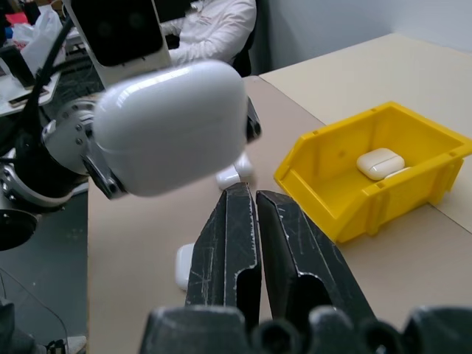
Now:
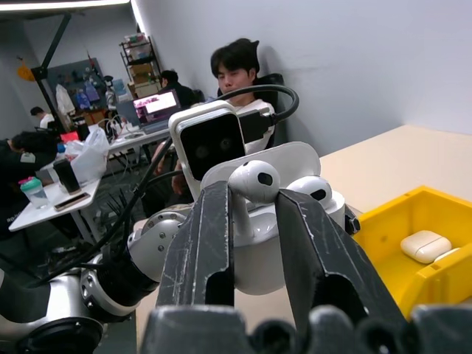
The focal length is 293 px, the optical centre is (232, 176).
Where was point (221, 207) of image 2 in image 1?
on the gripper
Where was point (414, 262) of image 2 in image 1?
[365, 178]
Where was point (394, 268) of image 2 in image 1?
[345, 183]
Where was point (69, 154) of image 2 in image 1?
[18, 40]
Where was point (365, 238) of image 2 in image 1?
[321, 152]
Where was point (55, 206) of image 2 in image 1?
[10, 102]
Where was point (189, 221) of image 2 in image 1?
on the gripper
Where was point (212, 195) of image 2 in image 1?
on the gripper
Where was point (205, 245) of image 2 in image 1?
on the gripper
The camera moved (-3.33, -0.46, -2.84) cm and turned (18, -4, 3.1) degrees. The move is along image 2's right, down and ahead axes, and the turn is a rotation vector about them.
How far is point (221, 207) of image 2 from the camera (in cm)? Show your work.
Same point in image 1: it moves with the camera, so can't triangulate
Depth ≈ 7.6 cm
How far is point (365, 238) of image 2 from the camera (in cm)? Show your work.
Same point in image 1: (321, 152)
Lens distortion: small
Without the rotation = (321, 152) rotated by (-18, 4, -3.1) degrees = (347, 240)
Disparity in x = 347 − 365 = -18 px
Pixels from centre = 347 − 232 = 115 px
Depth = (focal length × move right − pixels from centre × move ahead) ÷ disparity = (293 × (-3.33) − 115 × (-2.84)) ÷ (-18) = (-975.69 − (-326.6)) ÷ (-18) = -649.09 ÷ (-18) = 36.1 cm
